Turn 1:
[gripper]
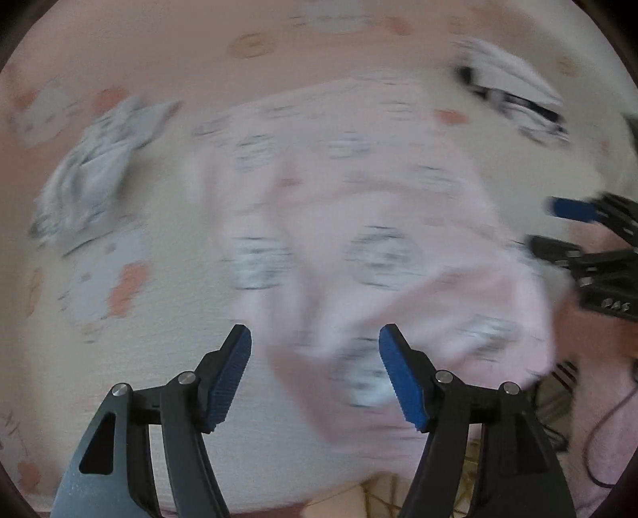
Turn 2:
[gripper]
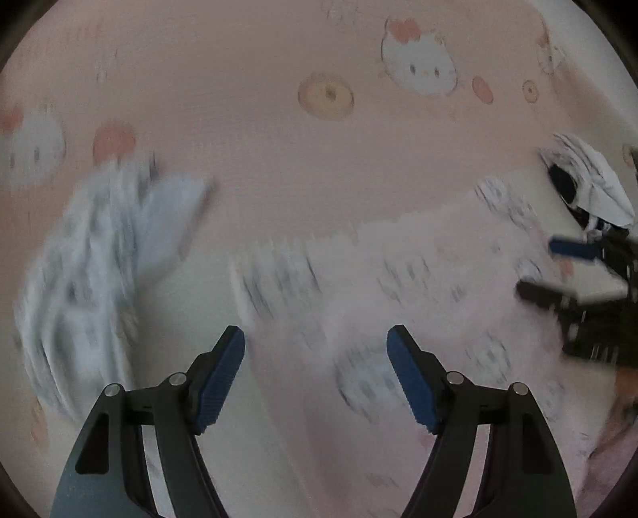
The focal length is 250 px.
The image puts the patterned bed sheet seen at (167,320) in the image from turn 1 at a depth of 6in.
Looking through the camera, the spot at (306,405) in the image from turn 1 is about 5in away.
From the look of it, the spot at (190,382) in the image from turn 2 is 3in from the camera.
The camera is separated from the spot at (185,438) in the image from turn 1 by 2in.
